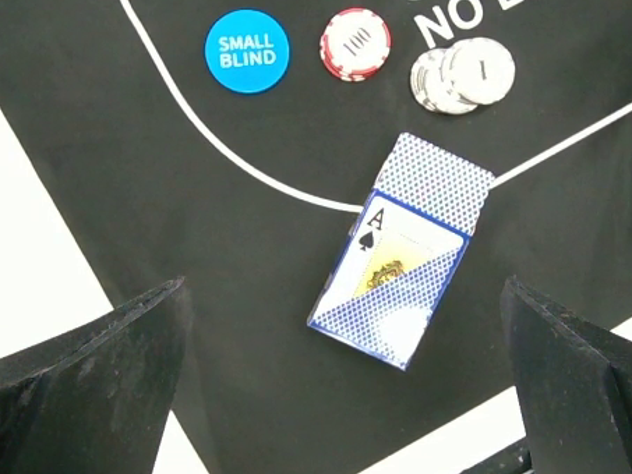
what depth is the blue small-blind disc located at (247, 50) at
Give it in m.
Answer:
Looks like 0.336 metres.
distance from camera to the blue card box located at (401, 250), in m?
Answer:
The camera is 0.321 metres from the blue card box located at (401, 250).
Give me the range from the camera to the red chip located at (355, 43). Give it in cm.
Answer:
I'd say 32.8 centimetres.
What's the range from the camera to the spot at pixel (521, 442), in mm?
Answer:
Roughly 346 millimetres.
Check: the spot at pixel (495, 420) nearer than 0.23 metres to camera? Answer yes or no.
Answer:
No
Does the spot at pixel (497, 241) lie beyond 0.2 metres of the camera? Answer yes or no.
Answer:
Yes
